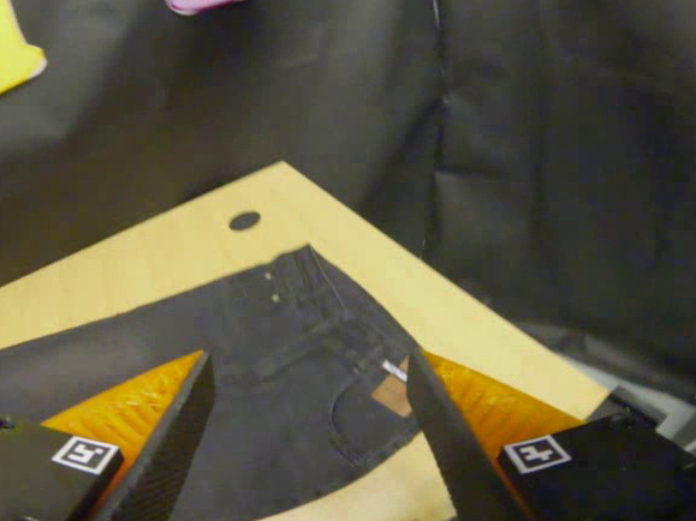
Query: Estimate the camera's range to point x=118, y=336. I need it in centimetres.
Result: It's 42.6 centimetres away.
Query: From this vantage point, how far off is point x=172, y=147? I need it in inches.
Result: Roughly 25.4 inches.
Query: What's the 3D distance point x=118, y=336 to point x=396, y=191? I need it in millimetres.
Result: About 762 millimetres.
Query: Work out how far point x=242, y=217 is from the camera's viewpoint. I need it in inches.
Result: I'd say 24.3 inches.
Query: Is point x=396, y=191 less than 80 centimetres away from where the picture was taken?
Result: no
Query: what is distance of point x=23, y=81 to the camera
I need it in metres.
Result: 0.406 metres or so.
